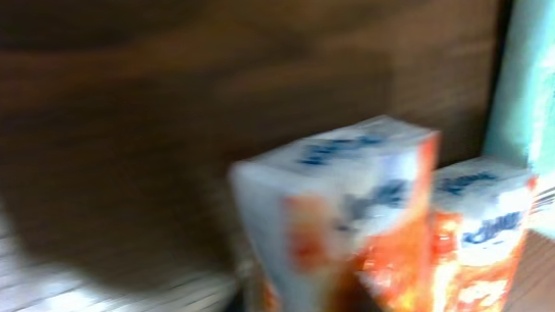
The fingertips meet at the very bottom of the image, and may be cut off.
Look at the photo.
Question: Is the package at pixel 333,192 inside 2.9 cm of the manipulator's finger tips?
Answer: no

